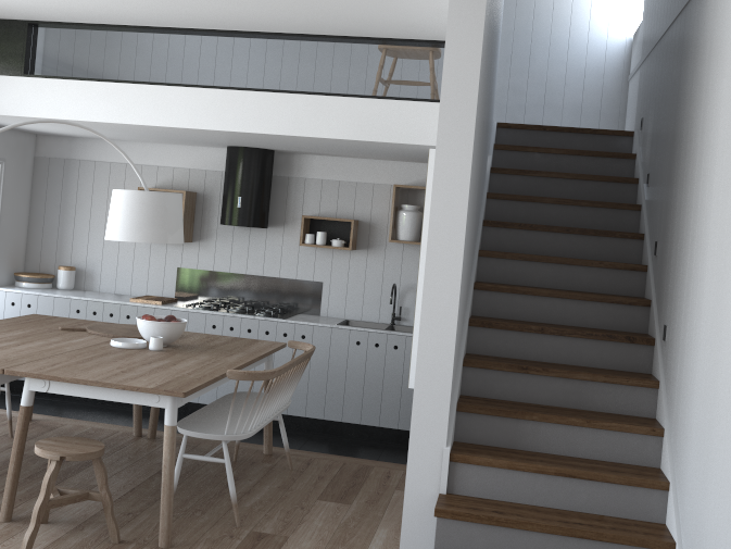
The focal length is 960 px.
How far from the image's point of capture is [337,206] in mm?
8366

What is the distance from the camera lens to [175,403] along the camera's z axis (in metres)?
4.60

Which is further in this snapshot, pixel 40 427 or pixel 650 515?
pixel 40 427

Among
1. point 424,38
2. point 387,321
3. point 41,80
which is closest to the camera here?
point 424,38

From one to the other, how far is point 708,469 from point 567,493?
0.90 meters

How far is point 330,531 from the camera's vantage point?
5.08 m

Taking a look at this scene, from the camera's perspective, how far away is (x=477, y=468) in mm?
4609

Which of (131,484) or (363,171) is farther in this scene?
(363,171)

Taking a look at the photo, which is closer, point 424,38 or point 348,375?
point 424,38

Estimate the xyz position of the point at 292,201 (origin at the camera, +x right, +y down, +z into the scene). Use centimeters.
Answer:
(-64, -64, 841)

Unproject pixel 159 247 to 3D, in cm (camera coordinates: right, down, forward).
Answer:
(-187, -25, 862)

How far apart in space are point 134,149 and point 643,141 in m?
4.49

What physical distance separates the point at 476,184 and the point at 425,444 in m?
1.45

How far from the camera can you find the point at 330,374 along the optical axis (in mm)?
7848

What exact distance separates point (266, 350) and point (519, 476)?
207 centimetres

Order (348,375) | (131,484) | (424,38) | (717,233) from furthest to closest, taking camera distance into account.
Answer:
(348,375) > (424,38) > (131,484) > (717,233)

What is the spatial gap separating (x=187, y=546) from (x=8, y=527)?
874 millimetres

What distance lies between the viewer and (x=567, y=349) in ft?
17.5

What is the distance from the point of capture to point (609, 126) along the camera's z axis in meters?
7.98

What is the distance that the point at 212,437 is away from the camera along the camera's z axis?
4978 millimetres

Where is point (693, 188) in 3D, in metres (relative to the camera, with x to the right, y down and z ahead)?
(1.55, -0.41, 4.59)

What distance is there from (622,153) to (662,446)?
2695 mm

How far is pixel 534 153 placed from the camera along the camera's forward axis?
22.7 feet
